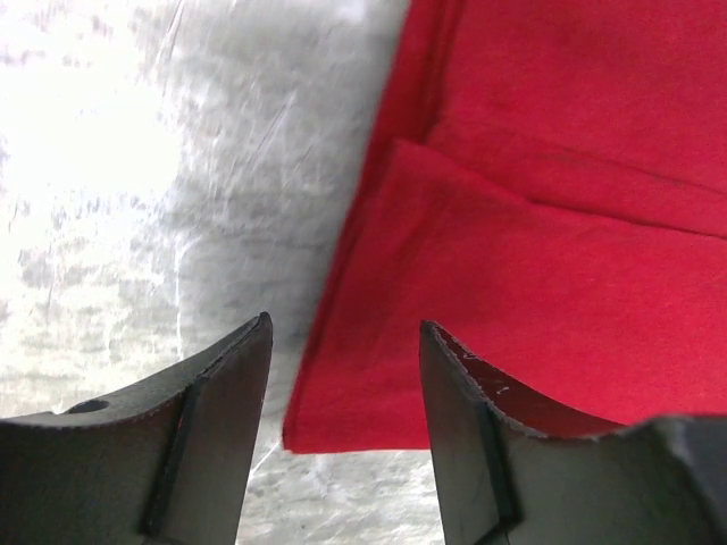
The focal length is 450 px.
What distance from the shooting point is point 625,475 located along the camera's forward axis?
38 millimetres

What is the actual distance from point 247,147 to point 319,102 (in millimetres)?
24

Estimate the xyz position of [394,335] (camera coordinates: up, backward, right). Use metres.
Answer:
(-0.023, -0.168, 0.012)

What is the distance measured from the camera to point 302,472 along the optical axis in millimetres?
201

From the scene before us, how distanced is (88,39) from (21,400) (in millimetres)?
122

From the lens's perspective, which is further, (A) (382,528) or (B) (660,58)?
(A) (382,528)

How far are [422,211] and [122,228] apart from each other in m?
0.09

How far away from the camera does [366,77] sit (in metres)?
0.12

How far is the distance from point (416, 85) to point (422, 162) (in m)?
0.02

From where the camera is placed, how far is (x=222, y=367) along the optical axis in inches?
3.93

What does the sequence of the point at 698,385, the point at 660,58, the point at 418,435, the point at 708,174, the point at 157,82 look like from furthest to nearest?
1. the point at 698,385
2. the point at 418,435
3. the point at 708,174
4. the point at 660,58
5. the point at 157,82

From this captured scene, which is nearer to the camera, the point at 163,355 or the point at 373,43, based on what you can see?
the point at 373,43

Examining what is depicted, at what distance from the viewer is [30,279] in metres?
0.13

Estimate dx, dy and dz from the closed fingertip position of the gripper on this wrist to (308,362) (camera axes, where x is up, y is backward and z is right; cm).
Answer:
(-1.5, -1.6, -1.4)

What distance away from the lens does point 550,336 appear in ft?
0.61

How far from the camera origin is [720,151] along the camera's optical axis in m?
0.15

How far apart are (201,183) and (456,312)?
0.10 meters

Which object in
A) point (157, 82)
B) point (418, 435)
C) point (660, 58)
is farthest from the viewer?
point (418, 435)

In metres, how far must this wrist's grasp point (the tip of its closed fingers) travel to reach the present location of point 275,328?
0.03

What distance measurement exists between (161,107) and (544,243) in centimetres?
13.0

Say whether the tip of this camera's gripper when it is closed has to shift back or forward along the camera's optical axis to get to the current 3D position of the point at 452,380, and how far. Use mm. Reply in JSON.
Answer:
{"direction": "back", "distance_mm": 55}

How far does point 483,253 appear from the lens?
0.514 feet

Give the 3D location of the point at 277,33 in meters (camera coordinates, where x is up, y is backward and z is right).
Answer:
(0.062, -0.114, -0.022)

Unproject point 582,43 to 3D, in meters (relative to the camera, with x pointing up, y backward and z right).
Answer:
(0.067, -0.128, 0.064)

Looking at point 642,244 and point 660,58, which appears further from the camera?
point 642,244

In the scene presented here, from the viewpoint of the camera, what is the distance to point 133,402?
0.254 ft

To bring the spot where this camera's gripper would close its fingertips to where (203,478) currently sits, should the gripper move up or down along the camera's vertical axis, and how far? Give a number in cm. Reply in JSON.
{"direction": "down", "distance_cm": 2.3}
